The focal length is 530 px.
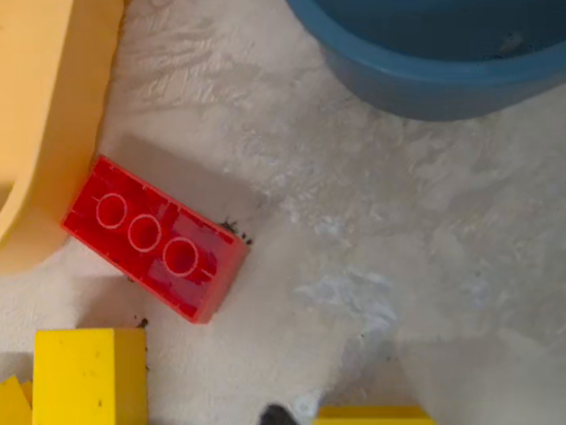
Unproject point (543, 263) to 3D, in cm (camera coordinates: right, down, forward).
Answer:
(7.5, 1.3, 20.3)

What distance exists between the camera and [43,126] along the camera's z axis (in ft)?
0.523

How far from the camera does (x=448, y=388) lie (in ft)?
0.653

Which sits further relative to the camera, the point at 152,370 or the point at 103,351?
the point at 152,370

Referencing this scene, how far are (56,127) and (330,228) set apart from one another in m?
0.104

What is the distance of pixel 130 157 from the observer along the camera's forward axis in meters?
0.222

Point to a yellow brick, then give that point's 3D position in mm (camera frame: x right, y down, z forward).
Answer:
[89,396], at (-65, 58, 176)

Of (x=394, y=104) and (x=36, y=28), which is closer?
(x=394, y=104)

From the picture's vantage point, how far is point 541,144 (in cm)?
20.9

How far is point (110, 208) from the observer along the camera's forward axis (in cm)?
20.0

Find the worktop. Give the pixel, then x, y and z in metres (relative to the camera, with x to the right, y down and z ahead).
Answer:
(425, 250), at (0.043, 0.011, 0.206)

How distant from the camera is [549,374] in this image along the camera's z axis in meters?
0.198

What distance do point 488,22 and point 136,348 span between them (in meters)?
0.166

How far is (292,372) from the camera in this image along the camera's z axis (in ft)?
0.668

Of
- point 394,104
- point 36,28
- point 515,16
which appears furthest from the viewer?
point 36,28

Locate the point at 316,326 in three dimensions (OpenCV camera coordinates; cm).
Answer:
(0.8, 3.6, 20.6)

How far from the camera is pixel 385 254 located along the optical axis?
20.7cm

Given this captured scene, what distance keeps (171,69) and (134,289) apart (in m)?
0.089
